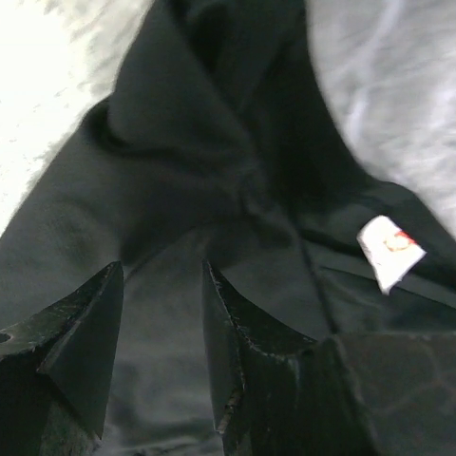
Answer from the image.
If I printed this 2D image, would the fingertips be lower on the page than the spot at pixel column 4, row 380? No.
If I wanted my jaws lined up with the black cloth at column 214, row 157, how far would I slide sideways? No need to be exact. 2 cm to the right.
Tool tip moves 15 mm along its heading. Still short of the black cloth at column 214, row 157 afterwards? Yes.
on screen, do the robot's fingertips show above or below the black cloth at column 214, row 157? Below.
